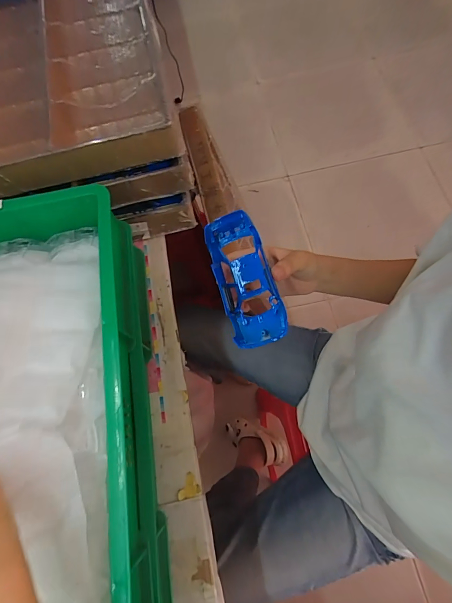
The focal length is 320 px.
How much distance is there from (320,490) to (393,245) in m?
1.11

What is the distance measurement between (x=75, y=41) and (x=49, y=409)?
0.54m

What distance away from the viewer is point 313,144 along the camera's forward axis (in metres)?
1.53

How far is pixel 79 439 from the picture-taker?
11.75 inches

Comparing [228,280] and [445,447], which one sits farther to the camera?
[228,280]

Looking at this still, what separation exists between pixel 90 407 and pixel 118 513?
0.319ft

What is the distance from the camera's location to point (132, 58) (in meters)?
0.48

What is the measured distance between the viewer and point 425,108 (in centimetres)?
149.2

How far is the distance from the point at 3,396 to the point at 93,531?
148 millimetres

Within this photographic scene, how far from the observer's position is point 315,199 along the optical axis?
1.45m

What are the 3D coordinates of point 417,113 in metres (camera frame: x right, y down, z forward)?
(0.901, -0.884, 1.504)

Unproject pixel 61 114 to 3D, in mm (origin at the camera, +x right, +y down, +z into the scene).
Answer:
(-221, -251, 429)

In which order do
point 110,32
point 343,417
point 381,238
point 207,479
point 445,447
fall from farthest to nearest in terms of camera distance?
point 381,238
point 207,479
point 110,32
point 343,417
point 445,447

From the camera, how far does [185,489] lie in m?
0.40

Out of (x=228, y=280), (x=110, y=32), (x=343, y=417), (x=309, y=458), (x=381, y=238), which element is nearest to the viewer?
(x=228, y=280)

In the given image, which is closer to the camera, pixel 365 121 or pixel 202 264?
pixel 202 264

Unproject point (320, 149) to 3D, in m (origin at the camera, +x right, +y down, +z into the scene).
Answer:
(0.450, -0.726, 1.522)

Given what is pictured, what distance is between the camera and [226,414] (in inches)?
42.88

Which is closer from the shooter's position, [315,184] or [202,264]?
[202,264]

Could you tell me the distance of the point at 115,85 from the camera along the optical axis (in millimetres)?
479

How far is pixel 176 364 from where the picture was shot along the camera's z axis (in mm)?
450

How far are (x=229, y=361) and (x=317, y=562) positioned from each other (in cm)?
36.1

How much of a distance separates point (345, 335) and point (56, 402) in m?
0.45
